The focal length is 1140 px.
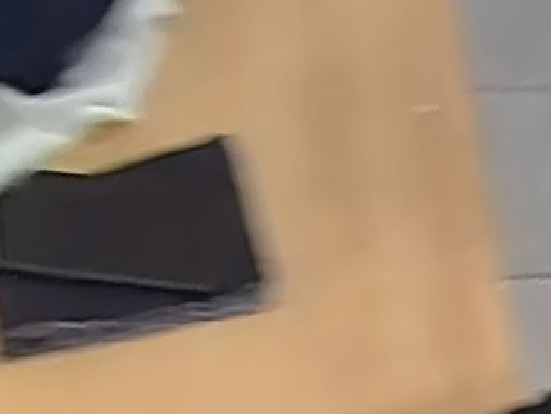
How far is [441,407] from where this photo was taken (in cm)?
65.7

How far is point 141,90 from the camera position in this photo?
0.801 meters

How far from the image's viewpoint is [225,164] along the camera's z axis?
2.498 feet

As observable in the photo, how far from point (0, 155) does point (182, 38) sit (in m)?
0.166

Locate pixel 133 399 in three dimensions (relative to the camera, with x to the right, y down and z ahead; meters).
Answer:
(-0.081, 0.111, 0.664)

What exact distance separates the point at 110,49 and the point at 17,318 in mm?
228

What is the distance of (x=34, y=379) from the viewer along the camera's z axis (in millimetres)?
672

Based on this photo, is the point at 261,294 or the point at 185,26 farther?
the point at 185,26

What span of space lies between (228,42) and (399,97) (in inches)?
5.25

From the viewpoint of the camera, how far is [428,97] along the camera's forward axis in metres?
0.821

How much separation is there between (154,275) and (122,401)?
80mm

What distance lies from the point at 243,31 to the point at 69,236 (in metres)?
0.233

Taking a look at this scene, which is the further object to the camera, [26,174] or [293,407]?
[26,174]

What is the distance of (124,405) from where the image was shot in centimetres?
66.1

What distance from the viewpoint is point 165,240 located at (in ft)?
2.335

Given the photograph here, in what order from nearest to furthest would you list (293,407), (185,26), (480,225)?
(293,407), (480,225), (185,26)

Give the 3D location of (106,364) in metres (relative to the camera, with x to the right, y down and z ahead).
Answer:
(-0.099, 0.093, 0.679)

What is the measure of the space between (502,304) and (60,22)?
35.8cm

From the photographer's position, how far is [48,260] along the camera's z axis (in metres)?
0.703

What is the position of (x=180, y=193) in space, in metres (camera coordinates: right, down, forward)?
(-0.060, -0.009, 0.737)

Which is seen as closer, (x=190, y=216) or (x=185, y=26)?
(x=190, y=216)

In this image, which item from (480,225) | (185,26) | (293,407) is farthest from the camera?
(185,26)

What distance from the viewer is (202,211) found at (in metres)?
0.726
